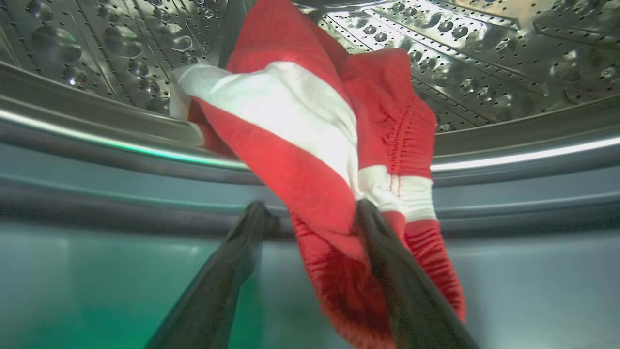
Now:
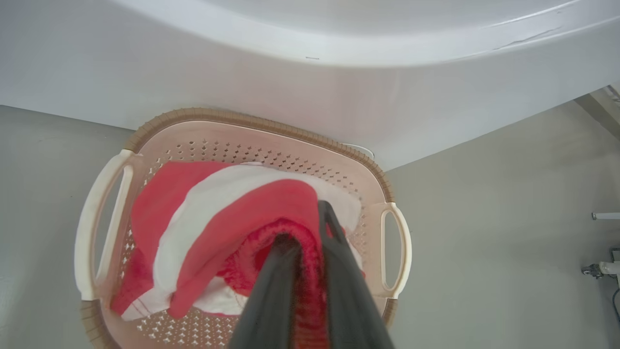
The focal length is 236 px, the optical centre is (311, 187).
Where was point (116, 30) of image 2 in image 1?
out of view
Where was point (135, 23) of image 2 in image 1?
out of view
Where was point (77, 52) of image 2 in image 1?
out of view
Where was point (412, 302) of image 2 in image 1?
out of view
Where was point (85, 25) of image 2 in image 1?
out of view
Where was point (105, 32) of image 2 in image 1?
out of view
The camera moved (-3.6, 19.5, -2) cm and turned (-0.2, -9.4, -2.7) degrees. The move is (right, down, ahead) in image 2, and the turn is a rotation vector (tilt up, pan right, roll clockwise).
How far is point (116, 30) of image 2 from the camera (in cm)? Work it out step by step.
In image 1: out of view, so can't triangulate
Estimated depth ≈ 16.1 cm
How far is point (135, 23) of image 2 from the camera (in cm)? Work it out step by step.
In image 1: out of view, so can't triangulate
Estimated depth ≈ 15.5 cm
